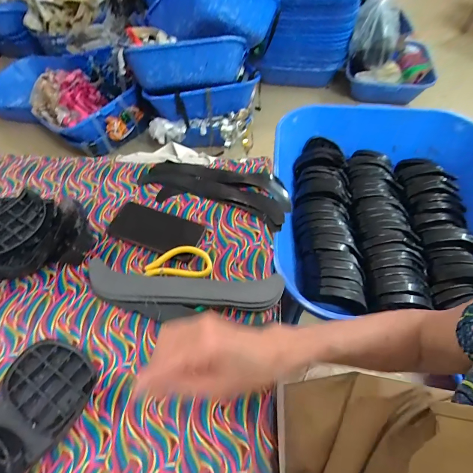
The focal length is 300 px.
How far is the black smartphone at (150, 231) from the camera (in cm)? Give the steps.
Opposite edges: (114, 217), (199, 245)
Physical span parallel to the image plane ≈ 15.3 cm
Apparent span = √((199 - 114)² + (245 - 217)²) = 89 px
Depth = focal length · physical span / apparent span = 300 · 15.3 / 89 = 51.6 cm
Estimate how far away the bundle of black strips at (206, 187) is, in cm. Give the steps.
Opposite edges: (148, 170), (290, 207)
Physical span parallel to the image plane ≈ 28.2 cm
Apparent span = √((290 - 148)² + (207 - 170)²) = 147 px
Depth = focal length · physical span / apparent span = 300 · 28.2 / 147 = 57.6 cm
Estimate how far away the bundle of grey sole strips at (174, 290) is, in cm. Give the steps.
Opposite edges: (89, 281), (281, 298)
Physical span parallel to the image plane ≈ 28.3 cm
Apparent span = √((281 - 89)² + (298 - 281)²) = 193 px
Depth = focal length · physical span / apparent span = 300 · 28.3 / 193 = 44.0 cm
